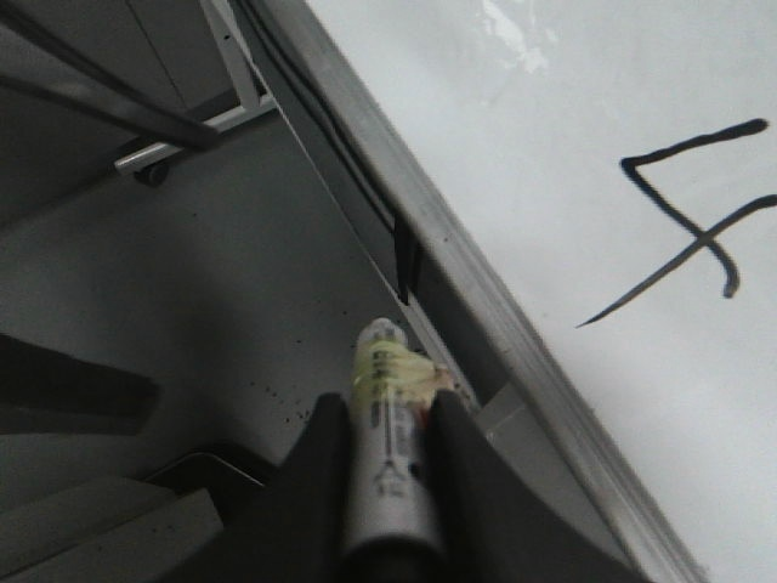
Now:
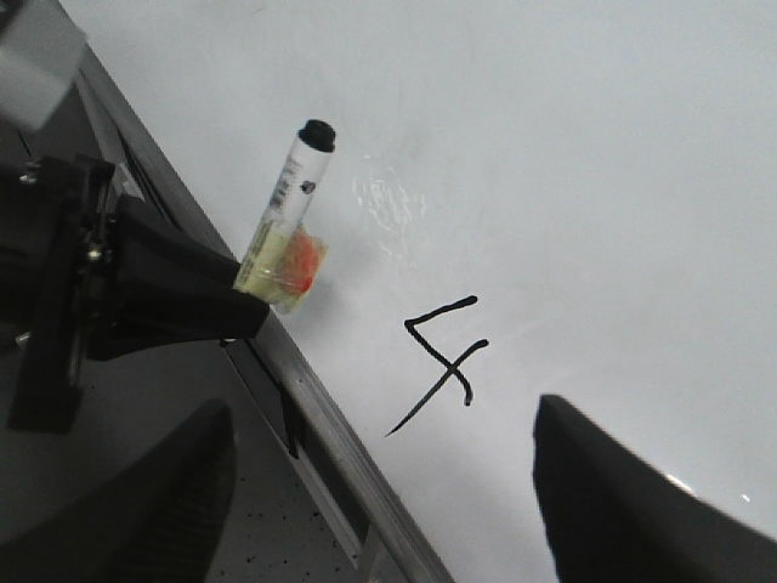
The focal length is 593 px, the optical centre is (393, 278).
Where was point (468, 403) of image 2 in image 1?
[729, 295]
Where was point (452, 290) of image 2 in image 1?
[717, 110]
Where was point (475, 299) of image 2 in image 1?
[762, 125]
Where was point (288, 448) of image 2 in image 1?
[397, 294]
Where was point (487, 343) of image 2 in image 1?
[775, 201]
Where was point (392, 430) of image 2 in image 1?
[589, 320]
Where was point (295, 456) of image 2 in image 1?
[405, 302]
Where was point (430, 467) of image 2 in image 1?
[648, 377]
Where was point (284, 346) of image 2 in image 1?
[422, 191]
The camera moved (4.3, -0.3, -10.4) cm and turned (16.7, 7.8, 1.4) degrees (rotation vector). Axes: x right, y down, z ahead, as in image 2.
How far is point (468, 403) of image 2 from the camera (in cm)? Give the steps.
In image 1: (729, 295)
Lens distortion: small
With the camera's turn undone = (729, 295) rotated by (-16.7, -7.8, -1.4) degrees = (645, 460)
Disparity in x = 645 - 468 = 177 px
Pixels from centre = 645 - 393 = 252 px
Depth = (focal length · move right - pixels from centre · move ahead) / disparity = (593 · 4.3 - 252 · (-10.4)) / 177 = (2549.9 - (-2620.8)) / 177 = 5170.7 / 177 = 29.2 cm
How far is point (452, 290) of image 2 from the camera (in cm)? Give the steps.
In image 1: (717, 110)
Lens distortion: small
With the camera's turn undone = (717, 110) rotated by (-16.7, -7.8, -1.4) degrees = (607, 286)
Disparity in x = 607 - 452 = 155 px
Pixels from centre = 607 - 393 = 214 px
Depth = (focal length · move right - pixels from centre · move ahead) / disparity = (593 · 4.3 - 214 · (-10.4)) / 155 = (2549.9 - (-2225.6)) / 155 = 4775.5 / 155 = 30.8 cm
